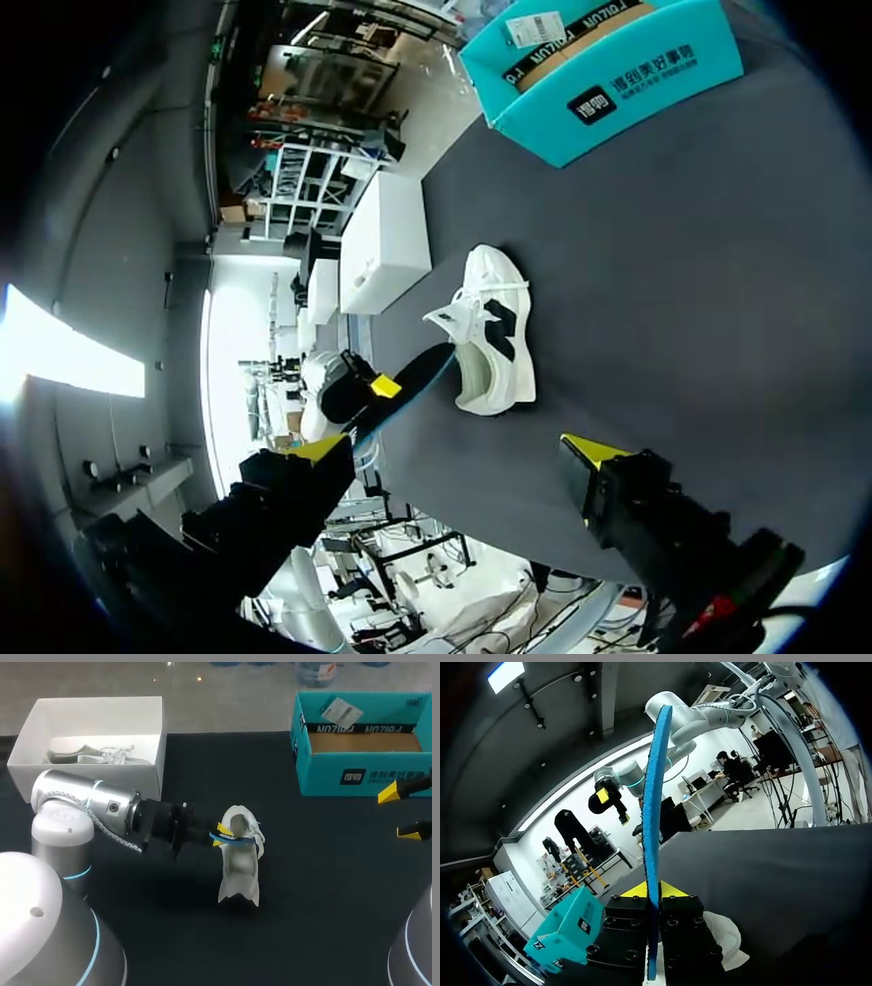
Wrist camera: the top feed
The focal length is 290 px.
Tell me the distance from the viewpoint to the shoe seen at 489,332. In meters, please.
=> Approx. 0.423 m.
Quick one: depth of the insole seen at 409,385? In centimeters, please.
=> Approx. 38.0 cm.
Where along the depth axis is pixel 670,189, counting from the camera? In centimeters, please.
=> Approx. 25.3 cm.
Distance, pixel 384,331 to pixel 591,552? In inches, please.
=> Approx. 34.3 in.
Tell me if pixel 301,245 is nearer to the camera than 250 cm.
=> No.
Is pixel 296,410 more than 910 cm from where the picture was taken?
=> No.
